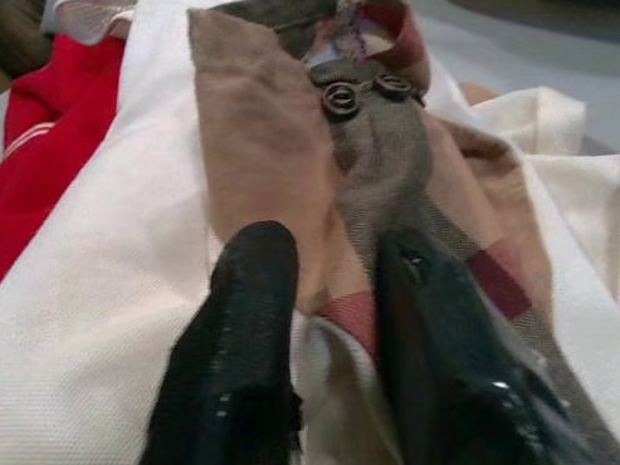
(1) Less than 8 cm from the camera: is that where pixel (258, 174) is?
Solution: no
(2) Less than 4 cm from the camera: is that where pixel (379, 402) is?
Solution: no
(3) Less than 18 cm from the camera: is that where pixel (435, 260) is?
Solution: yes
